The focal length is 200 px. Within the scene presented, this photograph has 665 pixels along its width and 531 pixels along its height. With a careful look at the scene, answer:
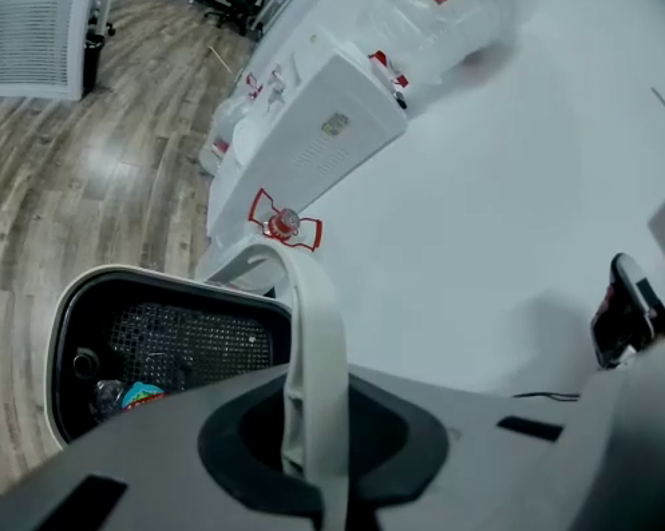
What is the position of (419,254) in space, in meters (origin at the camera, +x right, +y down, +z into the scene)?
(0.198, -0.024, 0.447)

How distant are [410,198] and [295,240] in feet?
1.08

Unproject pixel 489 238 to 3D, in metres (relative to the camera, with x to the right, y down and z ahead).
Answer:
(0.307, -0.051, 0.347)

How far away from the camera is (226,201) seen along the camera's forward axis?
60.2cm

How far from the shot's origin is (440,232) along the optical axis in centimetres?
41.6

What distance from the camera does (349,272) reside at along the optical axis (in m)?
0.58

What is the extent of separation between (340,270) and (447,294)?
1.002 ft

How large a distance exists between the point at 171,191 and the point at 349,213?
0.82 metres

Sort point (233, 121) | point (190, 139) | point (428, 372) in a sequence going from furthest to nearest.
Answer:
point (190, 139), point (233, 121), point (428, 372)

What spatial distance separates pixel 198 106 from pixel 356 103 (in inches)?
50.47

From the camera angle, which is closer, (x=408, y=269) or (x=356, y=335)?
(x=408, y=269)

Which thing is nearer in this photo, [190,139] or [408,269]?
[408,269]

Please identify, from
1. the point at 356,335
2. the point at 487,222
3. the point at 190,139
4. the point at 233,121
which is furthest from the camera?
the point at 190,139

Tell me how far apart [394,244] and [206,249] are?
0.77 meters

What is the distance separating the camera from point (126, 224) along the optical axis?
56.6cm

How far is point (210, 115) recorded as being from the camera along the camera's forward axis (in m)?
1.00

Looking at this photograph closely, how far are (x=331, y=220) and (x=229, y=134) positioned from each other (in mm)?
590

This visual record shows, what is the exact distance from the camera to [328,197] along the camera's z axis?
2.179 feet

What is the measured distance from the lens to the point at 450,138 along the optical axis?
0.40 metres

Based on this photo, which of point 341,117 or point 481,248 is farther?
point 341,117

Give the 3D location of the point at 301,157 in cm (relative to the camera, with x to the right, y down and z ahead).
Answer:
(-8.0, -29.5, 50.5)

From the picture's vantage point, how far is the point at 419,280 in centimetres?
44.3

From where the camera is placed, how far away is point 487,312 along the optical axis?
33.9cm
